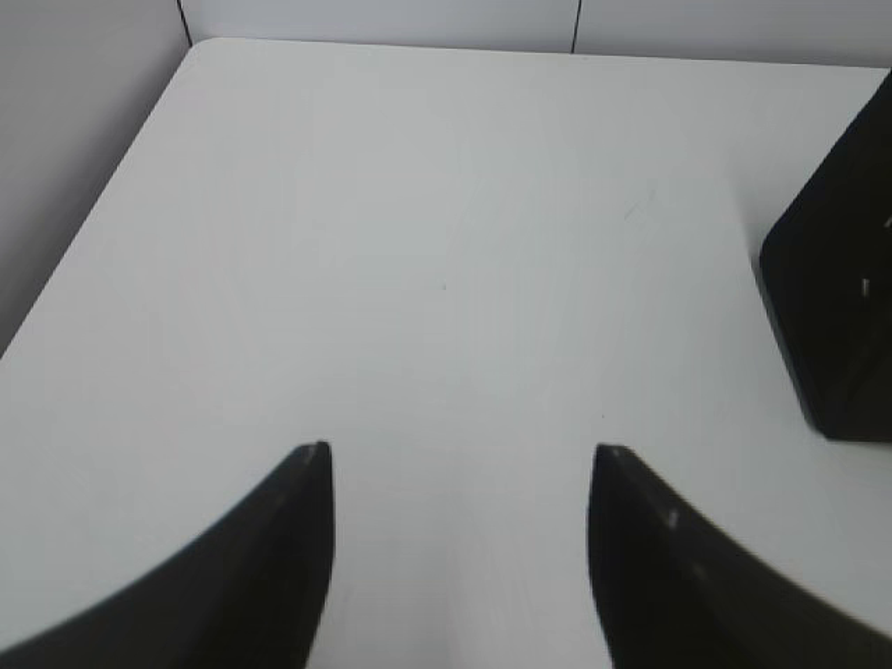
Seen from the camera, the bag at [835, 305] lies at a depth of 14 inches.
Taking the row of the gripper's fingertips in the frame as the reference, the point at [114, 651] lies below it.
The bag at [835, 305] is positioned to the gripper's right.
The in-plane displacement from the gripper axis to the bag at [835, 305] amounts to 8 inches to the right and 2 inches down.
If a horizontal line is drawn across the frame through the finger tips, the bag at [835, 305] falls above it.
